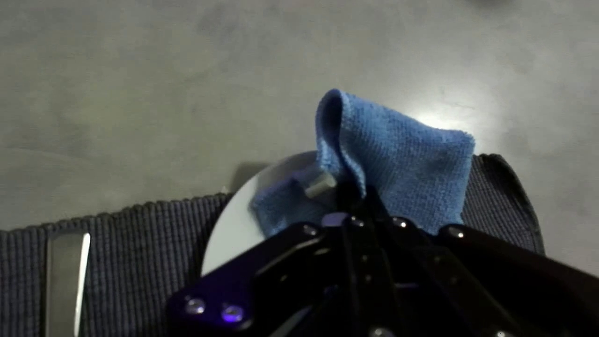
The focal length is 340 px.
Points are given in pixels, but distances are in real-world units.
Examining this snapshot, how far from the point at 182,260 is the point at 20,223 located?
0.251ft

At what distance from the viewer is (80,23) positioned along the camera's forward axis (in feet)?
0.655

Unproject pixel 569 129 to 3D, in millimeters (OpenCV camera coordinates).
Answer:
(207, -31, 264)

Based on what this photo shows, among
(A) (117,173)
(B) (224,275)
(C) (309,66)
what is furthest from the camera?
(C) (309,66)

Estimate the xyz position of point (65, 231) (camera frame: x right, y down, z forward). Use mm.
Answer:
(-108, 28, 159)

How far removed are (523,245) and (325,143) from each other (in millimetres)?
152

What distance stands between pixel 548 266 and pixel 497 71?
0.693 feet

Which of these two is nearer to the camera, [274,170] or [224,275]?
[224,275]

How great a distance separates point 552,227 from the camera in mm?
229

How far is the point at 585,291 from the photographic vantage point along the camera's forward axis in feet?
0.302

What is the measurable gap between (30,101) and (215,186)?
0.105 metres

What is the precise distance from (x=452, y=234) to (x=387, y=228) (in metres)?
0.022

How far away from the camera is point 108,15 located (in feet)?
0.675

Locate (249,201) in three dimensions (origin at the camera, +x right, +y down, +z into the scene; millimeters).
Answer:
(-25, 16, 171)

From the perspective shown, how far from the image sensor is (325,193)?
165 mm

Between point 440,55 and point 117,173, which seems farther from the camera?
point 440,55

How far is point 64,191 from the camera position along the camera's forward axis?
0.168 metres

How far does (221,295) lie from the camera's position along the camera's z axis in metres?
0.089

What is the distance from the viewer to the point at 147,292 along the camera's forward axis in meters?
0.154

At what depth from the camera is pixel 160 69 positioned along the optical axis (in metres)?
0.201

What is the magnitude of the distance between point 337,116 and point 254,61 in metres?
0.089

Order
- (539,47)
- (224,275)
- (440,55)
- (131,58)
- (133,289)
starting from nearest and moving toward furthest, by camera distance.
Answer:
(224,275) < (133,289) < (131,58) < (440,55) < (539,47)

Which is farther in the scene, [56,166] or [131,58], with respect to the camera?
[131,58]
